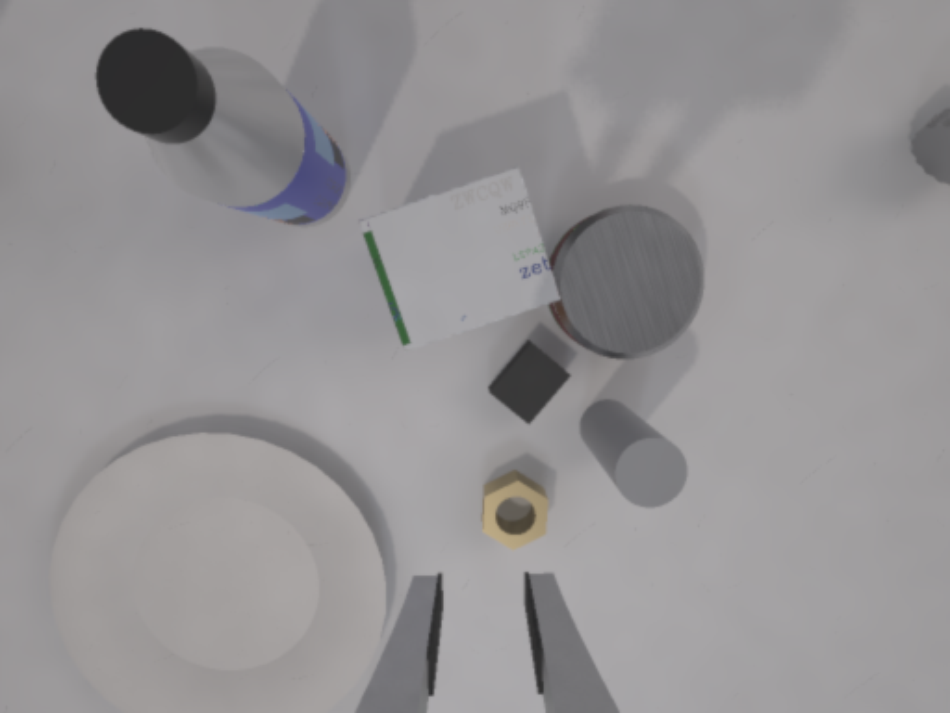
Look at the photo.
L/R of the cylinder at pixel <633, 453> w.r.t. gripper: right
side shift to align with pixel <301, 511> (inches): 4 to the left
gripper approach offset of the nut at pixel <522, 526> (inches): 8
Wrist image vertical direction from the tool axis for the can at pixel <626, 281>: up
